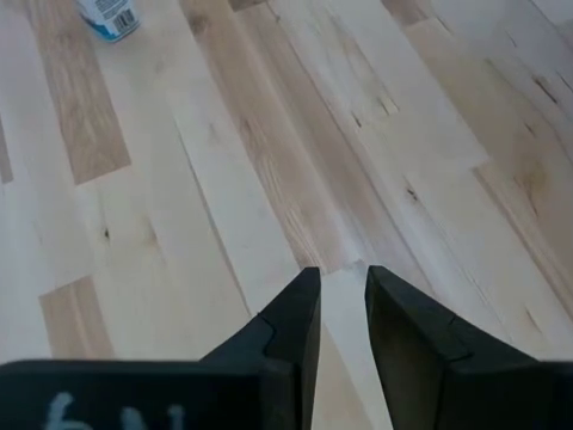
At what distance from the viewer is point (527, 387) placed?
0.04 metres

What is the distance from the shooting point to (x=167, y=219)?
298 millimetres

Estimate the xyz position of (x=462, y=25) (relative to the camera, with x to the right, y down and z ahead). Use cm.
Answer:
(16.2, -17.4, 34.8)

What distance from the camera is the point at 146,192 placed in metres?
0.31

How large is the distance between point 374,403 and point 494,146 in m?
0.22

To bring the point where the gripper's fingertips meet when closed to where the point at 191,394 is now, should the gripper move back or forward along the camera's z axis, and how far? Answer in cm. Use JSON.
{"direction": "back", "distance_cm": 7.3}

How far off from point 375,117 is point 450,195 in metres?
0.09

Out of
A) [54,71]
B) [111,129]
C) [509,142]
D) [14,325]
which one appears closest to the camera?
[14,325]

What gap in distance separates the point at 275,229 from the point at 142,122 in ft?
0.48

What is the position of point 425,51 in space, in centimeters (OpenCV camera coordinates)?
(12.4, -14.5, 34.0)

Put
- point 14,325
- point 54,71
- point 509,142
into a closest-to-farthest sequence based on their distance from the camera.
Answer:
point 14,325 → point 509,142 → point 54,71

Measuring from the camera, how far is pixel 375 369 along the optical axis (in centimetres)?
25.1

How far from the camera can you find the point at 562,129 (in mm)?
304

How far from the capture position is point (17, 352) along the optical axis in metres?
0.27

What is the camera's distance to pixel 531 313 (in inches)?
10.08

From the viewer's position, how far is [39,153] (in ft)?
1.07

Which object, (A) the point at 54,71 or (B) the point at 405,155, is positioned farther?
(A) the point at 54,71

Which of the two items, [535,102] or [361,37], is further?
[361,37]

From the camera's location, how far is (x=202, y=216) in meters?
0.30

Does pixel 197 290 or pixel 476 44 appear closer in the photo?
pixel 197 290

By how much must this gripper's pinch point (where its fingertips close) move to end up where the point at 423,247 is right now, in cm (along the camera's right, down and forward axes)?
(8.3, 0.4, 16.9)

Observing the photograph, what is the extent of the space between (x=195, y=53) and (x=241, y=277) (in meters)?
0.21

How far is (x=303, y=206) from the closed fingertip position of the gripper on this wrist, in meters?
0.19

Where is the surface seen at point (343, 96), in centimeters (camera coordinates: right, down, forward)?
(4.8, -10.1, 32.8)

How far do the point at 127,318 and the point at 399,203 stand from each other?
0.696ft

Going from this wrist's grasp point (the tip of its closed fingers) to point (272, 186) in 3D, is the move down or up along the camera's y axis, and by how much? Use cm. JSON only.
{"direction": "up", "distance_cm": 4.1}

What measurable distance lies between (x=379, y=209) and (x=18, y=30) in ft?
1.22
